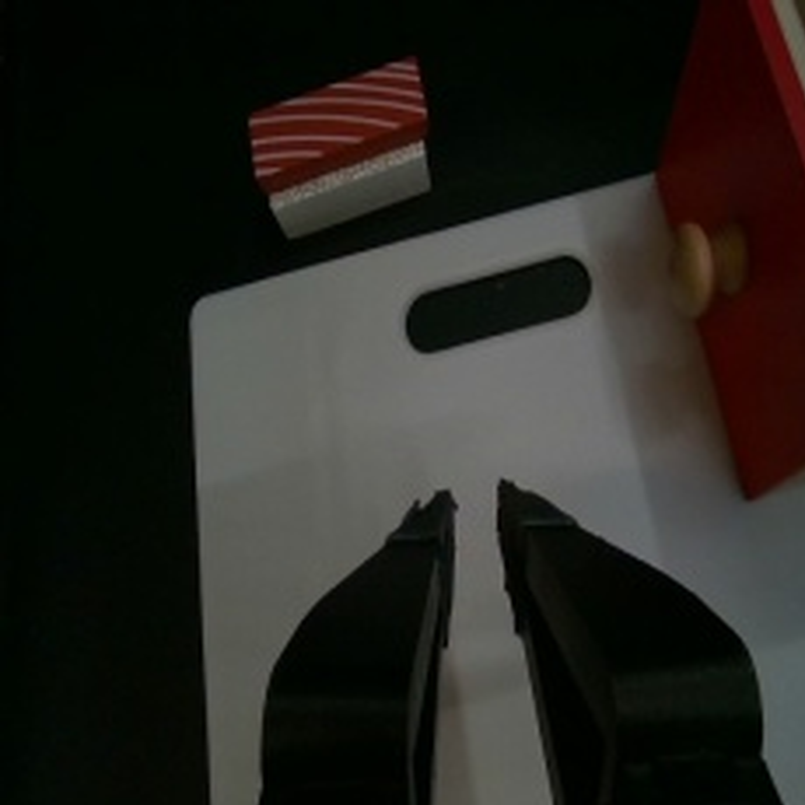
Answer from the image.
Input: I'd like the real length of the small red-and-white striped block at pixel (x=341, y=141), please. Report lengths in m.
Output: 0.073 meters.
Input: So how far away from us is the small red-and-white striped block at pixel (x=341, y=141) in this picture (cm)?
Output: 23.2 centimeters.
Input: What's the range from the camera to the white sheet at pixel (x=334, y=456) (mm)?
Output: 231 millimeters.
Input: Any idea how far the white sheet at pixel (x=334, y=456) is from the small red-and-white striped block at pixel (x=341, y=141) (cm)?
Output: 10.0 centimeters.
